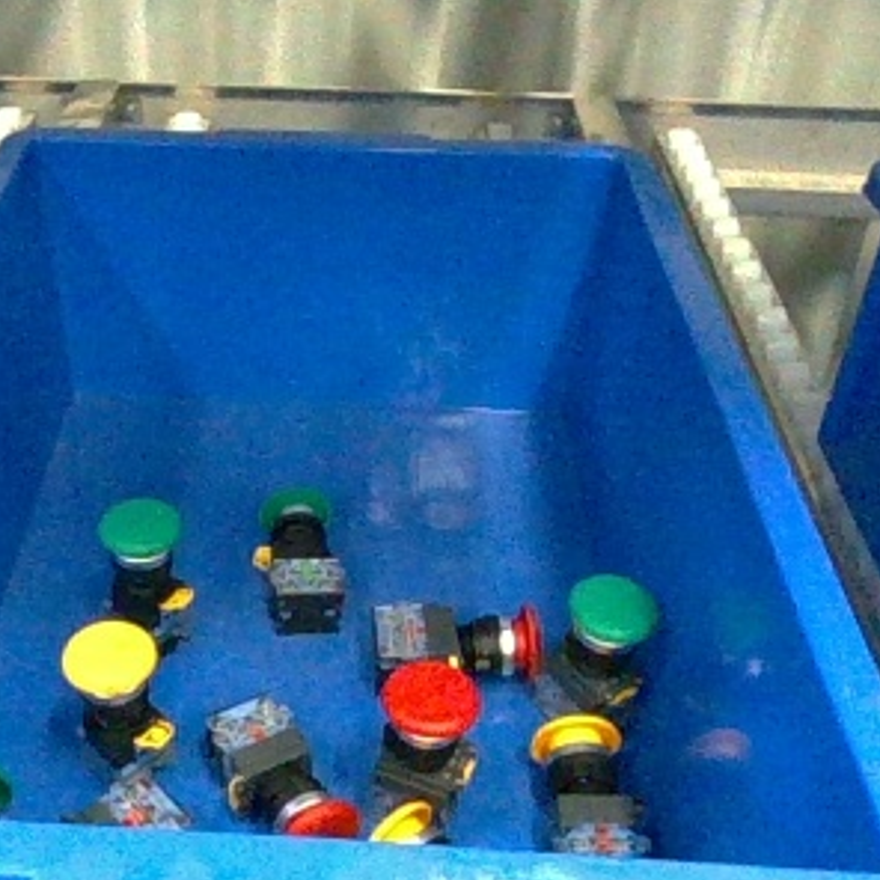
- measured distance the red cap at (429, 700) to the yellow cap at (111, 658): 139mm
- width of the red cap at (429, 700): 41mm
